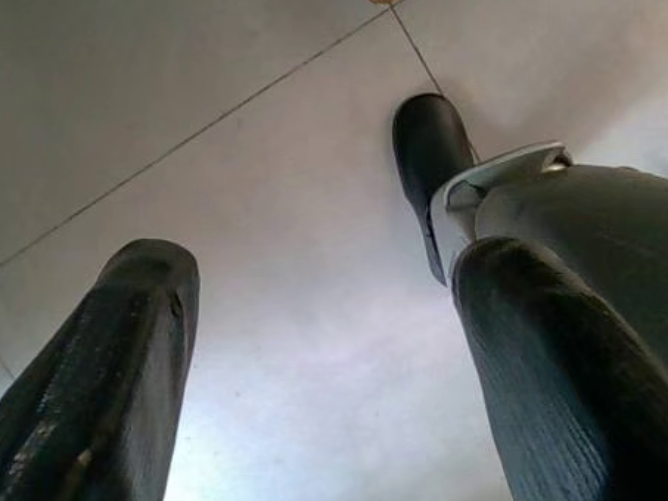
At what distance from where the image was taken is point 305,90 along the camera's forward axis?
57.9 centimetres

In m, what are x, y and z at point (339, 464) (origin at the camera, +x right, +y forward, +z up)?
(0.006, 0.678, -0.239)

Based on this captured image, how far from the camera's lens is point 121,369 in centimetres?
6.3

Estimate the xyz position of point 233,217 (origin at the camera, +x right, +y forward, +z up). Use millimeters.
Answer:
(-104, 612, 35)

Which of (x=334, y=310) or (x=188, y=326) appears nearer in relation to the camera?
(x=188, y=326)

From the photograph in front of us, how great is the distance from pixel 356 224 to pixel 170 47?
0.253 meters

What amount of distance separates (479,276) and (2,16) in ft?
2.106

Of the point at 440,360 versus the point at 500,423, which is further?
the point at 440,360

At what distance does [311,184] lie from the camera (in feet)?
1.972

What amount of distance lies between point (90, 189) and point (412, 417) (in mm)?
420

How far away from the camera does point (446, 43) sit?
1.854 feet

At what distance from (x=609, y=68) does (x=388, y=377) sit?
370mm

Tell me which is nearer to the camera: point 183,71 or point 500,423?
point 500,423

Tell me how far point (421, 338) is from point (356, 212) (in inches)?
5.83

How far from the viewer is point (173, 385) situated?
0.276 ft

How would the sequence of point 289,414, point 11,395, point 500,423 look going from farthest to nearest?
1. point 289,414
2. point 500,423
3. point 11,395

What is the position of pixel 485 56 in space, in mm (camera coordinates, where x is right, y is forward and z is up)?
(141, 567, 182)

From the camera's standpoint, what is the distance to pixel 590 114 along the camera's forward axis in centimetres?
57.7

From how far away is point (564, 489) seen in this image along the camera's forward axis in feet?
0.232

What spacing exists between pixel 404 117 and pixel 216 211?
0.211 m

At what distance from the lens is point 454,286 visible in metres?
0.111

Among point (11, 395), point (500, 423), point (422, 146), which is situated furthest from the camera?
point (422, 146)

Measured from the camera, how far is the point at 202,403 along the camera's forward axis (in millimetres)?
665
